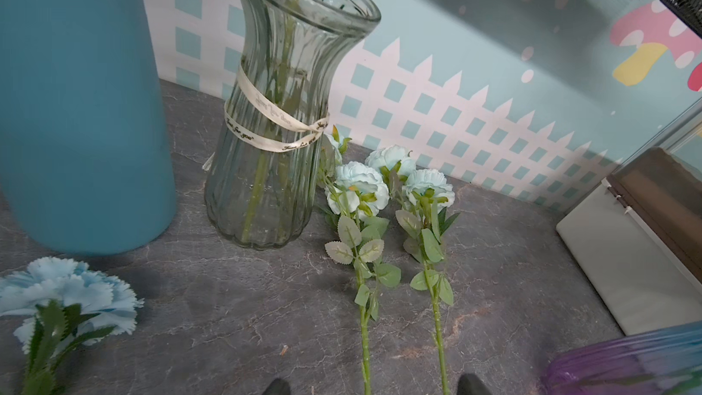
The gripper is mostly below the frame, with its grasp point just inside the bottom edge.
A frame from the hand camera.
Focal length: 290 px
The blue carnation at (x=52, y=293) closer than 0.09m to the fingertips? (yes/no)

no

